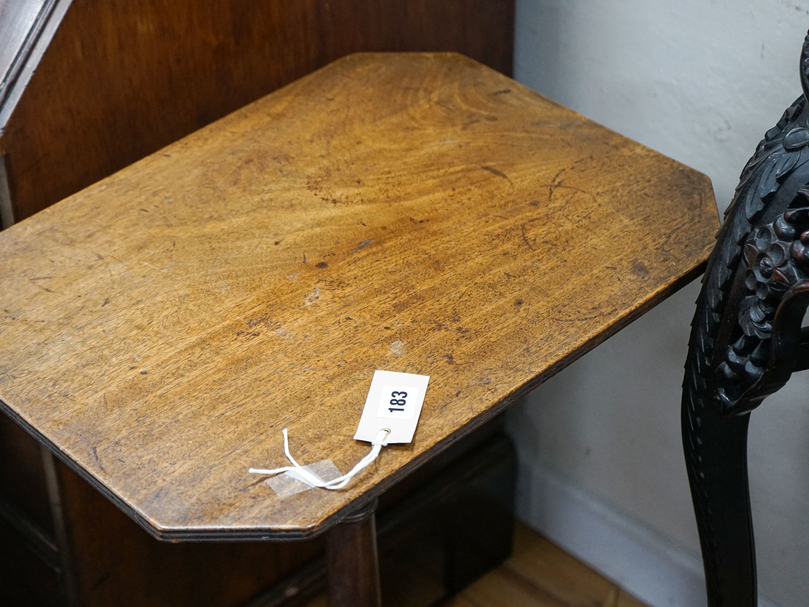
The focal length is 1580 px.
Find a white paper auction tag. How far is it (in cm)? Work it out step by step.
Position in the image: (392, 406)
Edge pixels: (371, 440), (412, 374)
Size in the image = sqrt((412 - 371)**2 + (440 - 374)**2) = 78 px
Real size ~ 6.1 cm
Distance from the camera = focal length * real size / size in the image = 1580 * 6.1 / 78 = 123.6 cm
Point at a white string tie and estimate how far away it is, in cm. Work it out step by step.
Position in the image: (315, 478)
Edge pixels: (249, 472), (378, 455)
Size in the image = sqrt((378 - 249)**2 + (472 - 455)**2) = 130 px
Real size ~ 9.8 cm
Distance from the camera = focal length * real size / size in the image = 1580 * 9.8 / 130 = 119.1 cm
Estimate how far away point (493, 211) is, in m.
1.46
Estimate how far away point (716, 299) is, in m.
1.34
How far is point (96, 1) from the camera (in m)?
1.51
